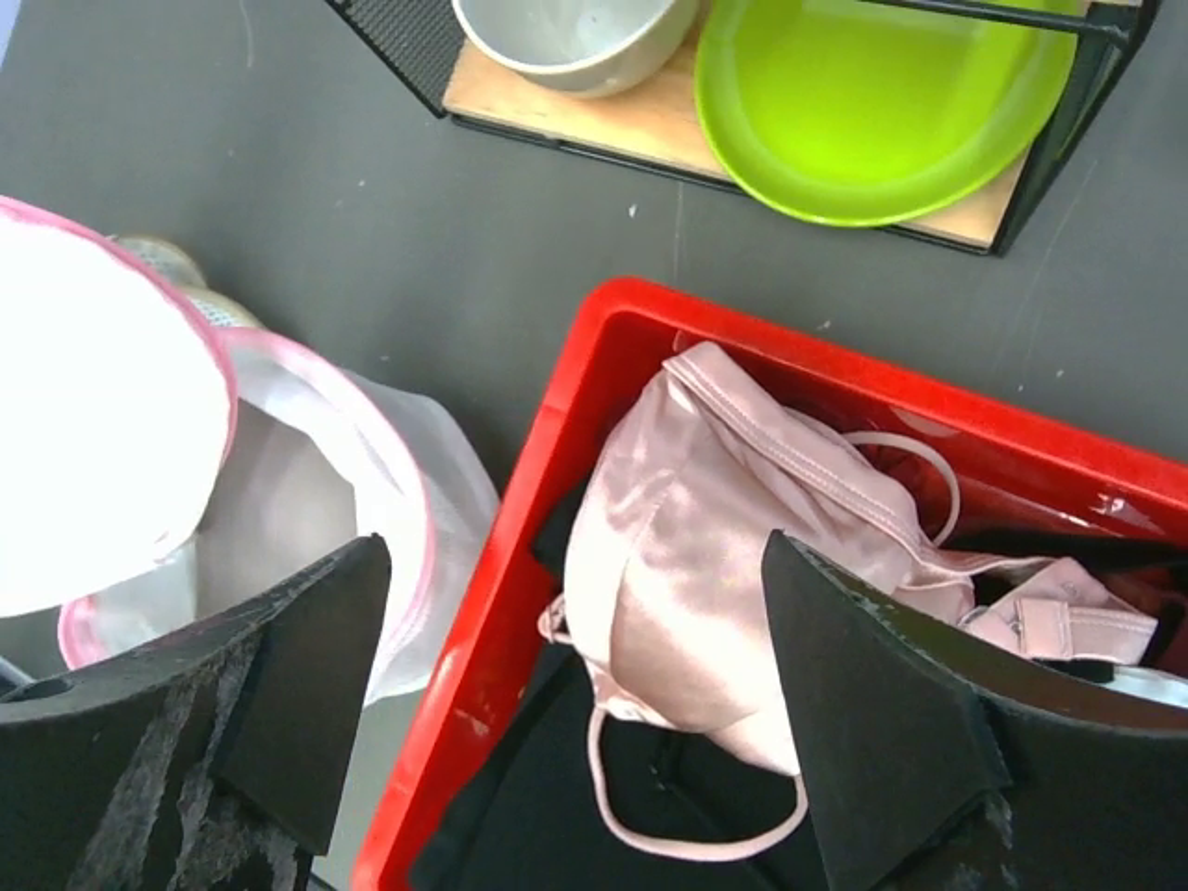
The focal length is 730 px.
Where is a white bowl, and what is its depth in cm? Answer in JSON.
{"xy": [505, 28], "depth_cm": 33.3}
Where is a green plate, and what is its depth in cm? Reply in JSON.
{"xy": [856, 112], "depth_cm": 31.9}
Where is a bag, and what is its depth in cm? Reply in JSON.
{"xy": [708, 468], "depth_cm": 23.0}
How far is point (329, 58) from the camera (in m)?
0.440
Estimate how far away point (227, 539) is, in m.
0.335
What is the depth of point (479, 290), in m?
0.396
